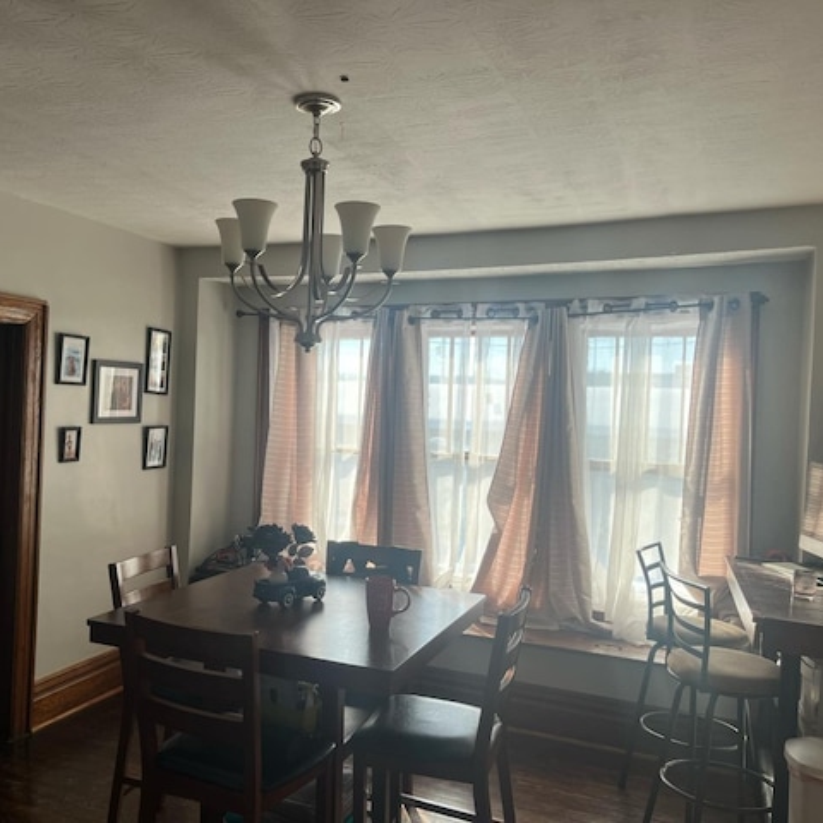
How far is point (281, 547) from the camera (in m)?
2.775
